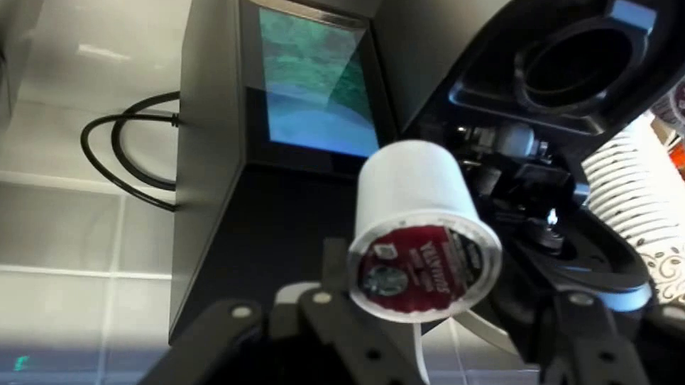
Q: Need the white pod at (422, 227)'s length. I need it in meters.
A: 0.060 m
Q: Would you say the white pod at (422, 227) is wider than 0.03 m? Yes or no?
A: yes
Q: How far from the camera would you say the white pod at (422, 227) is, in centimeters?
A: 14.6 cm
